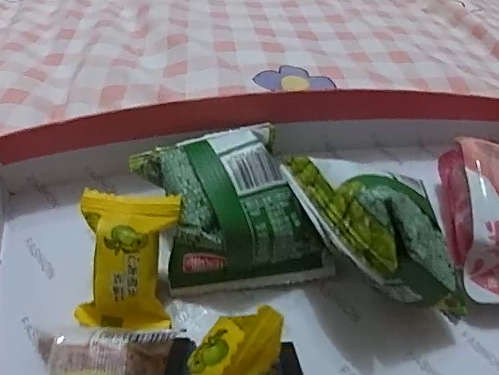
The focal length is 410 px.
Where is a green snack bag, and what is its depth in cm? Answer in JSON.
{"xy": [243, 230], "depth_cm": 12.7}
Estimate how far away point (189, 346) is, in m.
0.111
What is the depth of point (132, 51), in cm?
25.4
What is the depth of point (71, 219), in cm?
15.6
